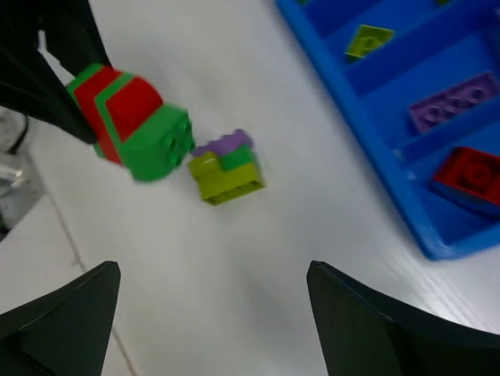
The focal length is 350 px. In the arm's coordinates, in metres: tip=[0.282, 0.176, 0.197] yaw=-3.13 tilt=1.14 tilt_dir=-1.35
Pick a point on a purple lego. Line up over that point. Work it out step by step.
Purple lego: pixel (439, 108)
Going straight down, the gripper lands at: (308, 290)
Offset right in the picture ≈ 0.125 m
Offset up in the picture ≈ 0.144 m
Picture right, in the arm's axes = (cos(yaw), sin(yaw)) = (cos(-3.13), sin(-3.13)) = (-1.000, -0.012)
Picture up, in the arm's axes = (-sin(yaw), cos(yaw)) = (0.012, -1.000)
Move = offset right × picture right + offset up × picture up = 0.125 × (-1.000, -0.012) + 0.144 × (0.012, -1.000) = (-0.123, -0.145) m
Goal = tip + move = (0.282, 0.176) + (-0.123, -0.145) = (0.159, 0.031) m
Length of the move = √((-0.123)² + (-0.145)²) = 0.190 m
Lined up already (within 0.02 m)? 0.190 ≥ 0.02, so no
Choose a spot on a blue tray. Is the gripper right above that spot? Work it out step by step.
Blue tray: pixel (441, 47)
Going straight down, the gripper lands at: (308, 290)
Offset right in the picture ≈ 0.136 m
Offset up in the picture ≈ 0.208 m
Picture right, in the arm's axes = (cos(yaw), sin(yaw)) = (cos(-3.13), sin(-3.13)) = (-1.000, -0.012)
Picture up, in the arm's axes = (-sin(yaw), cos(yaw)) = (0.012, -1.000)
Move = offset right × picture right + offset up × picture up = 0.136 × (-1.000, -0.012) + 0.208 × (0.012, -1.000) = (-0.134, -0.210) m
Goal = tip + move = (0.282, 0.176) + (-0.134, -0.210) = (0.148, -0.034) m
Length of the move = √((-0.134)² + (-0.210)²) = 0.249 m
Lined up (within 0.02 m)? 0.249 ≥ 0.02, so no
